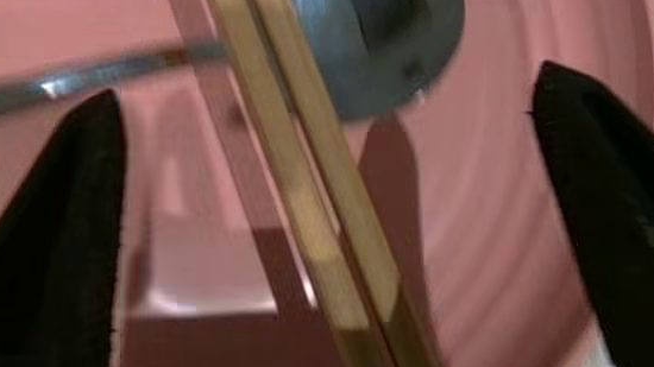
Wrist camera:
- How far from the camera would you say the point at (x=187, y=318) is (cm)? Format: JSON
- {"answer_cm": 16.8}
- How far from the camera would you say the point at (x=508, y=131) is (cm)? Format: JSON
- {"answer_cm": 17.7}
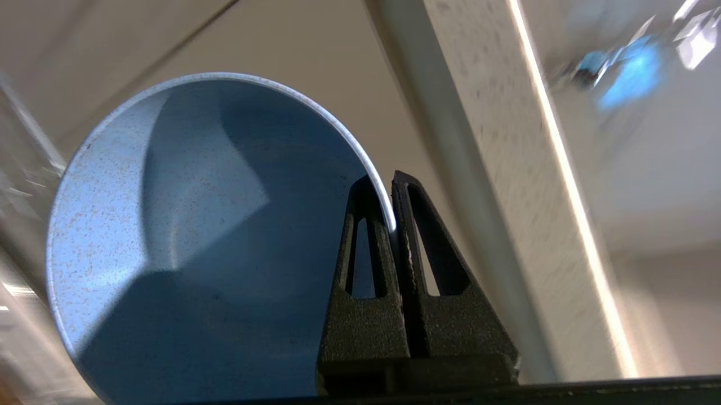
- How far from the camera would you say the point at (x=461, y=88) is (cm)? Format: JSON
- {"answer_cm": 17.9}
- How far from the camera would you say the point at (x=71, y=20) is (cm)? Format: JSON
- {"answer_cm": 29.5}
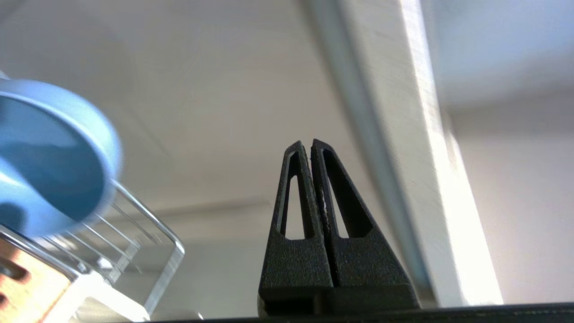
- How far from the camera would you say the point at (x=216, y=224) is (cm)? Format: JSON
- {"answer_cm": 51.4}
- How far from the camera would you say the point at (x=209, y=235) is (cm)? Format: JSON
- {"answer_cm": 55.2}
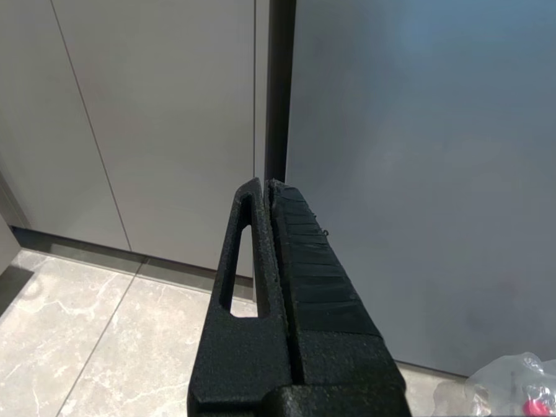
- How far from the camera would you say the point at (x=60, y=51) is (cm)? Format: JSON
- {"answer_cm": 61.2}
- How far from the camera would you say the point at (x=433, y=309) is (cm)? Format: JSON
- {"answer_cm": 73.2}
